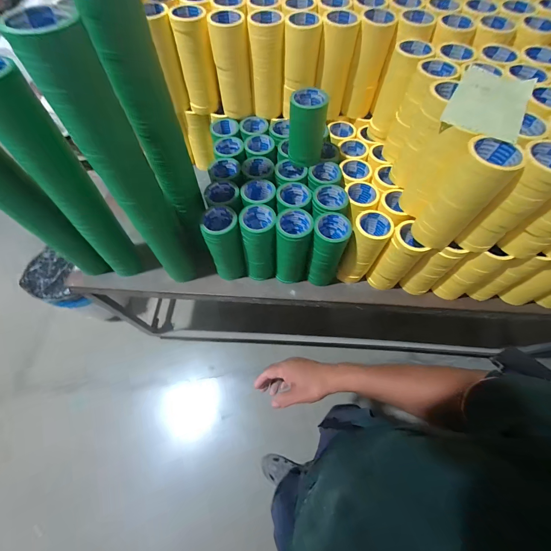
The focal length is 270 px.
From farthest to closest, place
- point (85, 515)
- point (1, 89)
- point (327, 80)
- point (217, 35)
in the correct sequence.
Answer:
point (85, 515) > point (327, 80) > point (217, 35) > point (1, 89)

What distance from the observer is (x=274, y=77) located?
0.797 meters

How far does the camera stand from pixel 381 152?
821mm

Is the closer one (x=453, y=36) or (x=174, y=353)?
(x=453, y=36)

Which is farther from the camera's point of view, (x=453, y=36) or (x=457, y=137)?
(x=453, y=36)

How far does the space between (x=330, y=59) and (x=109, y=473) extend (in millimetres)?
1921

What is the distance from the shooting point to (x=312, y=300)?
85.5cm

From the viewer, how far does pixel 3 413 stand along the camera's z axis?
128.8cm

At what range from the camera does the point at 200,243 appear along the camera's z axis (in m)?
0.778

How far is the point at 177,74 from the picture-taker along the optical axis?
31.83 inches

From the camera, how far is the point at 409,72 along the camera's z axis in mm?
638

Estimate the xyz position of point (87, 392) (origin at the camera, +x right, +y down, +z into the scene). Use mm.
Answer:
(-1006, 627, 1430)

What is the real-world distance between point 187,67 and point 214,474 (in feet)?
5.158

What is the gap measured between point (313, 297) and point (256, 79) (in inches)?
26.88

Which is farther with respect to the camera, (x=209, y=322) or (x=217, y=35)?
(x=209, y=322)

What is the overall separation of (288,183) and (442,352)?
1.216m

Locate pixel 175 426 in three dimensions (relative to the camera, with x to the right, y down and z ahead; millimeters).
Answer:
(-504, 763, 1353)

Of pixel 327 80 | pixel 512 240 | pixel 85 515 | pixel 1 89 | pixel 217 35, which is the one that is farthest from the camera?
pixel 85 515

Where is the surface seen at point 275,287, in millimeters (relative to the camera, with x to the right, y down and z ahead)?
(-1, 38, 865)

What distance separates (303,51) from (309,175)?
33.9cm

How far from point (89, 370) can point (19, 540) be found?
69.9 cm

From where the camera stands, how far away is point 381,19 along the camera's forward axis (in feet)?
2.300

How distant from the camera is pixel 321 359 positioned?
1.463 metres
